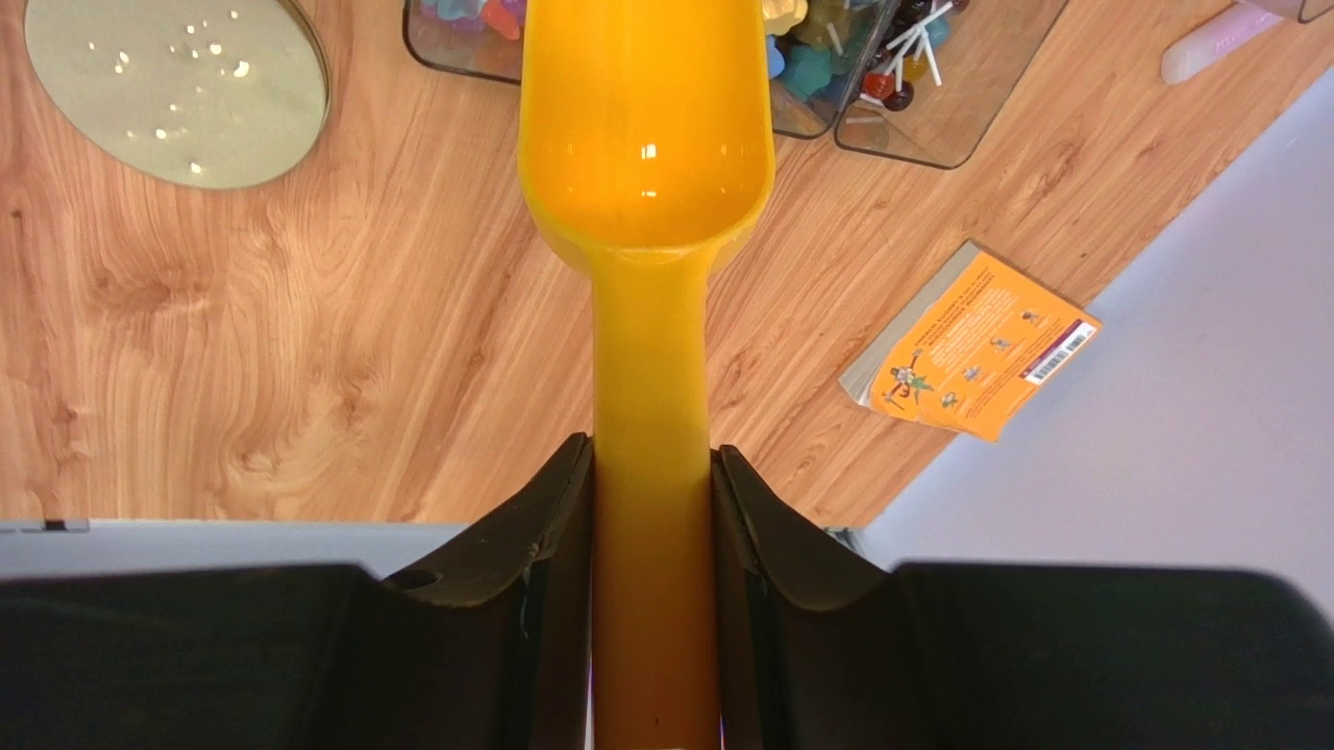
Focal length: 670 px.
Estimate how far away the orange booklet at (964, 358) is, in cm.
46.2
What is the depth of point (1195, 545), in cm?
48.2
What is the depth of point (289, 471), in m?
0.376
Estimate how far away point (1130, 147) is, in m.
0.418
